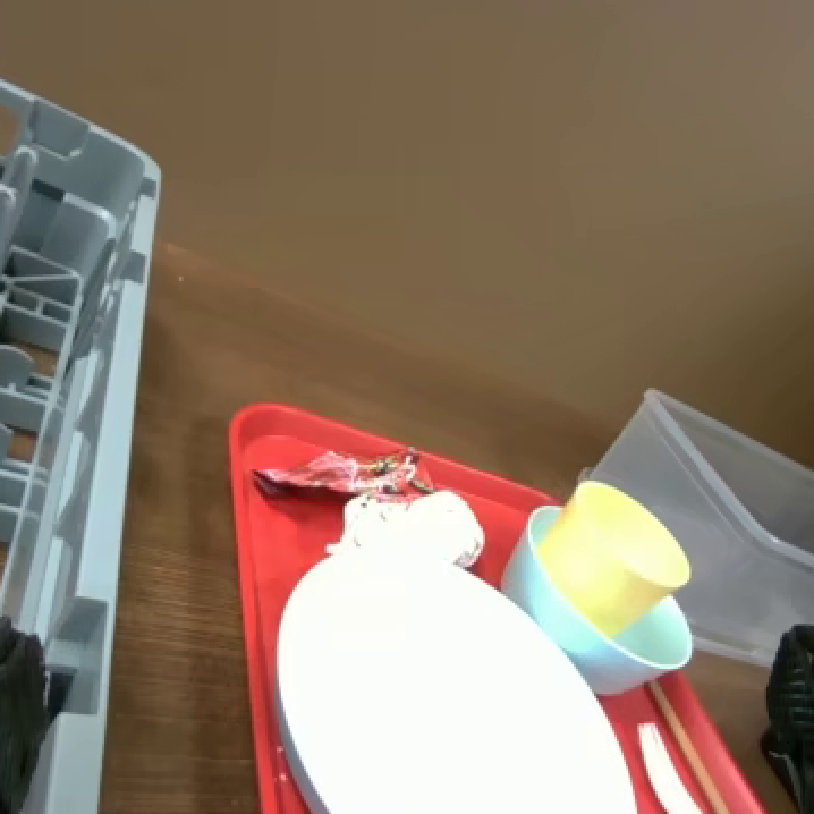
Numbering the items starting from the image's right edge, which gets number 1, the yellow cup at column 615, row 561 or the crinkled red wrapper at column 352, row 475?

the yellow cup

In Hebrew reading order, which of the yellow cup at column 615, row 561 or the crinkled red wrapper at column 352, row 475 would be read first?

the yellow cup

